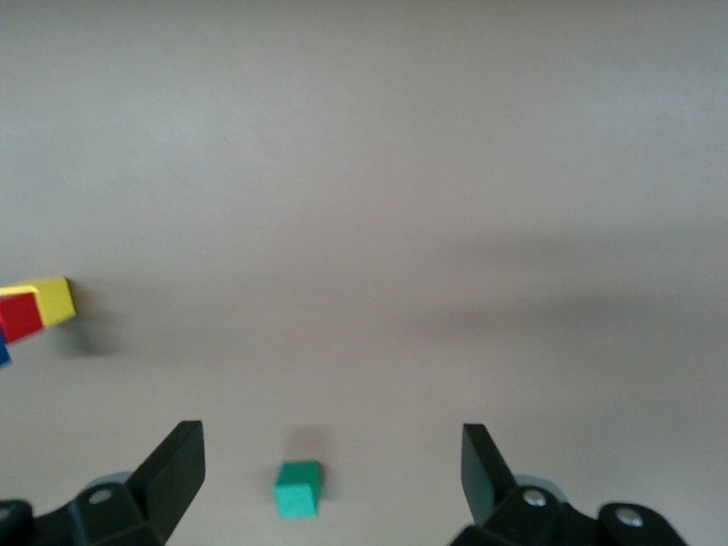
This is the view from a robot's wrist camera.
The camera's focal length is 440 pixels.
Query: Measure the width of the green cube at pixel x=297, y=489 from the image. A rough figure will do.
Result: 0.06 meters
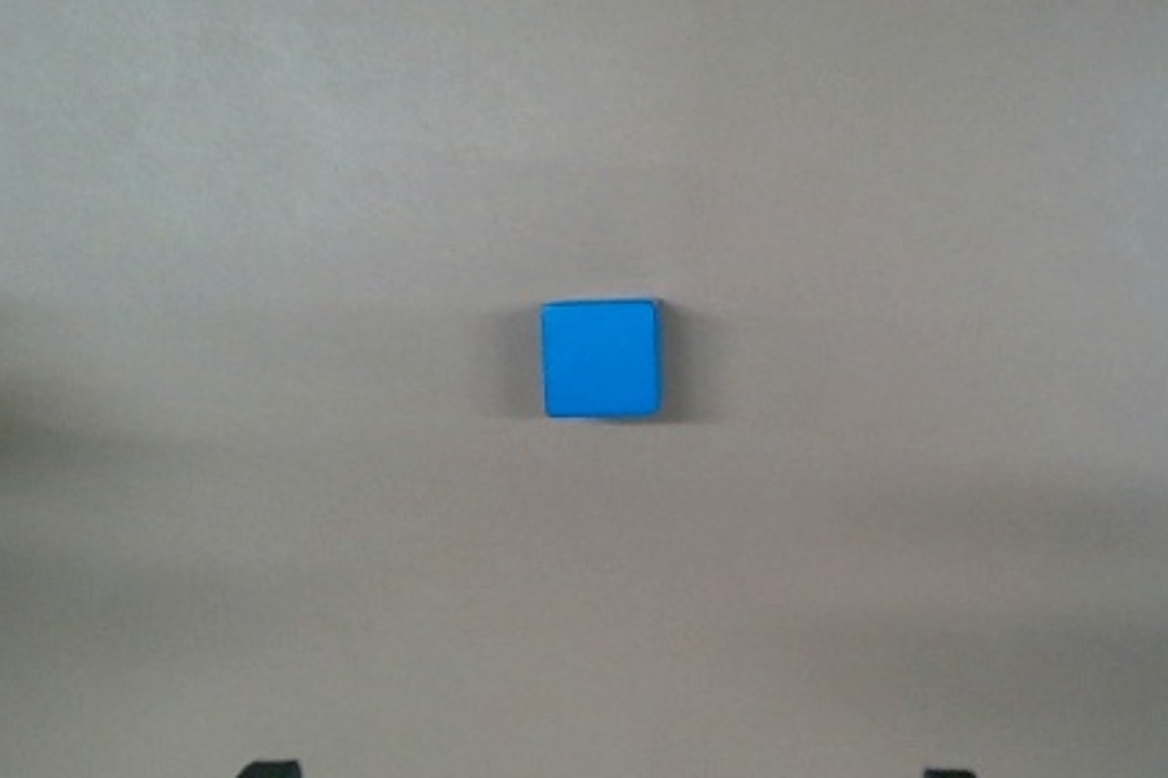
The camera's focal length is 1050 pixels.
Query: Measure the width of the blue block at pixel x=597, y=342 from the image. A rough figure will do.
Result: 0.05 meters
